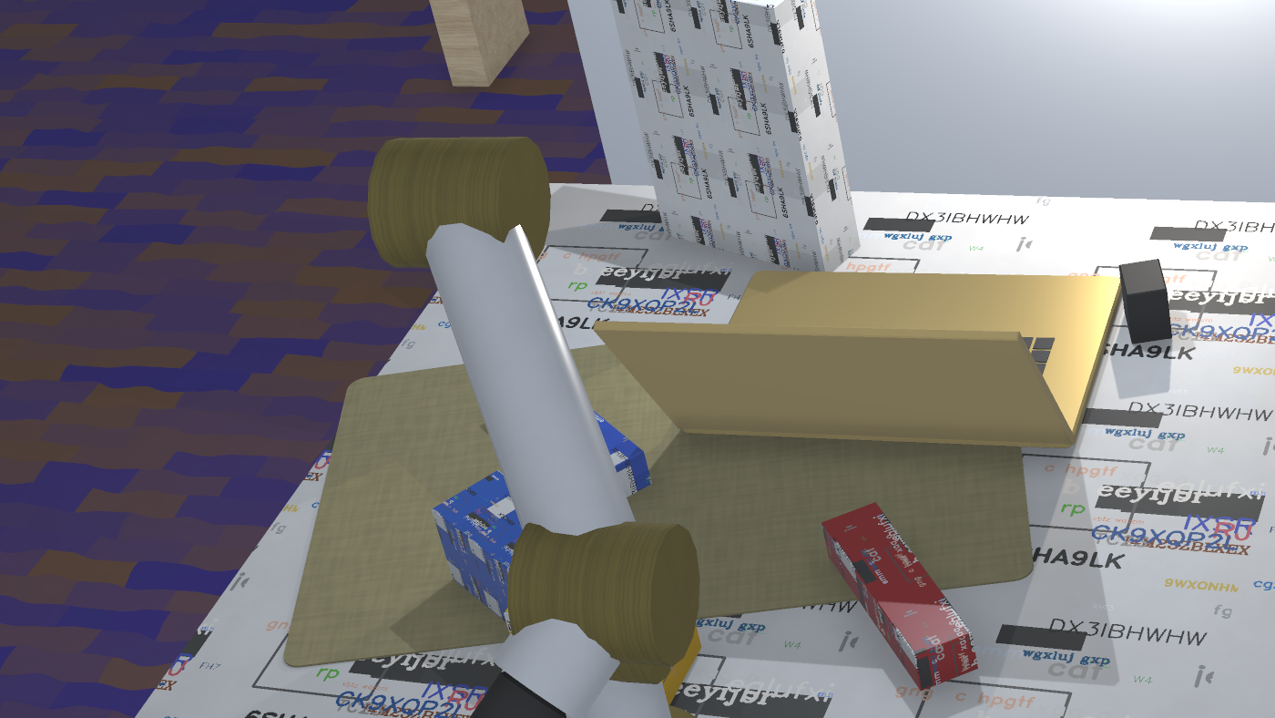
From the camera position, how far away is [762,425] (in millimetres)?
2307

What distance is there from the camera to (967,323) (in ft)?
7.813

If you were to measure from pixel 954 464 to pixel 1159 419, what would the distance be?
6.85 inches

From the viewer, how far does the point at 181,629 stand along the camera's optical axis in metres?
3.274

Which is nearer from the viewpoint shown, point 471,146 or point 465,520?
point 471,146

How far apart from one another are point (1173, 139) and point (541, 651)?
1.389 m

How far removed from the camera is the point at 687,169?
2.553 metres

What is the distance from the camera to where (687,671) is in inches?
82.42

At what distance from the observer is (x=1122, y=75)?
2705 mm

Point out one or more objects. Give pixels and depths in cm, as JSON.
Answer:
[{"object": "laptop", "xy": [883, 363], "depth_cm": 212.5}, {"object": "box", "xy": [900, 597], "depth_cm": 206.1}]

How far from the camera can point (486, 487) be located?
2.218m

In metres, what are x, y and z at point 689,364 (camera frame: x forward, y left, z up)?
(2.202, -0.043, -0.005)

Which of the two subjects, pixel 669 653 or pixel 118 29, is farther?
pixel 118 29

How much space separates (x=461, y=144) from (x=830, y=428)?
27.87 inches

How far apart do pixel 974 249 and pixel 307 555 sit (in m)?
0.681

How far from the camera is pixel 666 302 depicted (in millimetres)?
2534

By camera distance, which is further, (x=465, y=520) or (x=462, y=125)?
(x=462, y=125)

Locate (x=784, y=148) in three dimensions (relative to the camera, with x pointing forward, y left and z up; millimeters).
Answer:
(2447, -134, 191)
